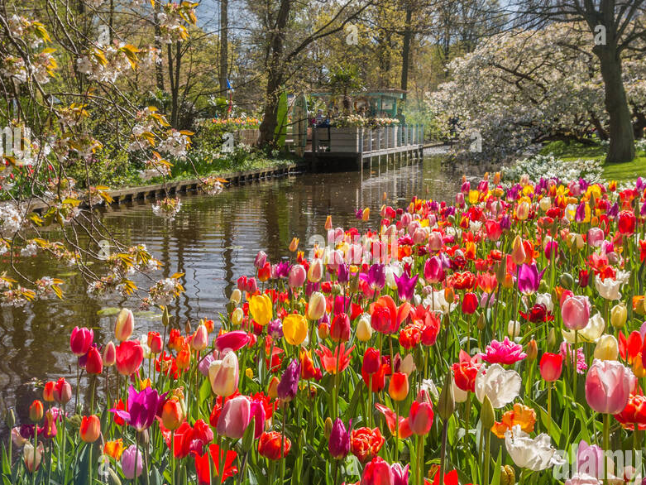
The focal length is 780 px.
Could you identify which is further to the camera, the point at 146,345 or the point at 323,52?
the point at 323,52

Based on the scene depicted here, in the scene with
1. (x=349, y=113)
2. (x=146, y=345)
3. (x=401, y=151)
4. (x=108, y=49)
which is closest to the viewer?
(x=146, y=345)

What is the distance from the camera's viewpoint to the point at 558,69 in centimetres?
2181

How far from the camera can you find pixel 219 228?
1258 centimetres

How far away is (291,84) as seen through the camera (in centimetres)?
2616

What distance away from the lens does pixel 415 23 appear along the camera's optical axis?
81.1 ft

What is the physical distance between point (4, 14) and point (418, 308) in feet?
8.59

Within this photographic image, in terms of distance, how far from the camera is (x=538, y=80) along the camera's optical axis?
71.8ft

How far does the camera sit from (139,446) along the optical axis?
2.09 meters

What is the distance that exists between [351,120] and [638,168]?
1348cm

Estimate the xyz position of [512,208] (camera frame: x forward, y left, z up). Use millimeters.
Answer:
(5391, -1318, 232)

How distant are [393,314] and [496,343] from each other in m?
0.49

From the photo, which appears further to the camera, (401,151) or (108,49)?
(401,151)

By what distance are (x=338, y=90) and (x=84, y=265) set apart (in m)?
24.9

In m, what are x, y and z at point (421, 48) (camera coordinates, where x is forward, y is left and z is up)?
(48.65, -6.10, 11.93)

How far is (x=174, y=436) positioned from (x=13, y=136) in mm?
2644

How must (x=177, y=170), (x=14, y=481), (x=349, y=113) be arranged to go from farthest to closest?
(x=349, y=113) > (x=177, y=170) > (x=14, y=481)

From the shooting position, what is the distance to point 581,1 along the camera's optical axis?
68.3 ft

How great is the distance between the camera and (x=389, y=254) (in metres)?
3.85

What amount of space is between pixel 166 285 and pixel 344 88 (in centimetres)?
2459

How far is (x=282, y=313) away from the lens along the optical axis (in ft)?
11.1

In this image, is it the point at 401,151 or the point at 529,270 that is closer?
the point at 529,270

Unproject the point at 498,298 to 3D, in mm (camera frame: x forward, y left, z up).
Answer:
(3212, -731, -233)
